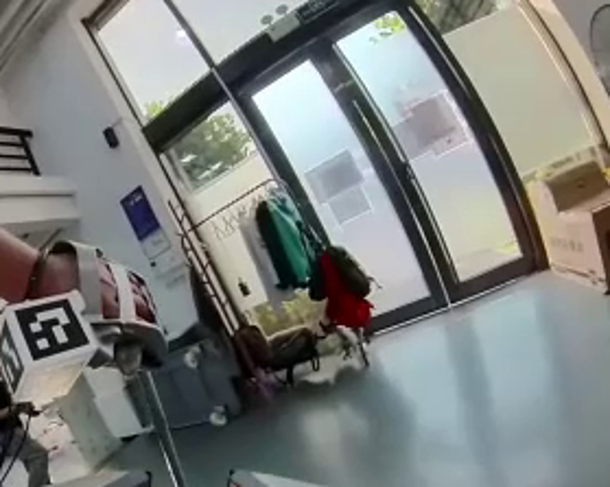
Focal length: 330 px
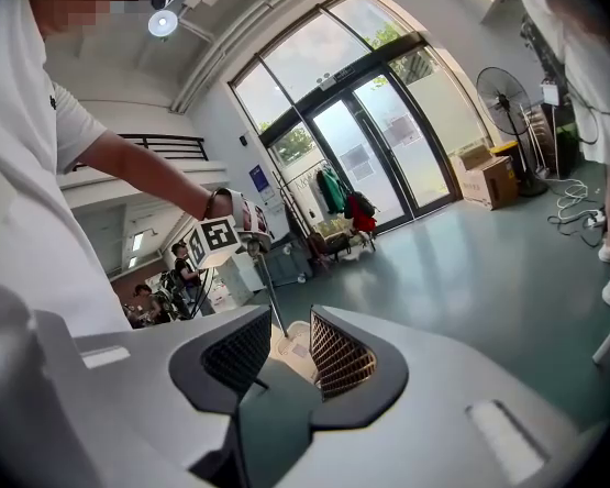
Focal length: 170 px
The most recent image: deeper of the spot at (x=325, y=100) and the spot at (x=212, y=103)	the spot at (x=212, y=103)
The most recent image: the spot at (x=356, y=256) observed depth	2.21 m
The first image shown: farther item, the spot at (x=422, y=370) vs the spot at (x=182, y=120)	the spot at (x=182, y=120)
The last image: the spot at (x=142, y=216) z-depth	2.20 m
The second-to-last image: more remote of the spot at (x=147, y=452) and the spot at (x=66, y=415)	the spot at (x=66, y=415)
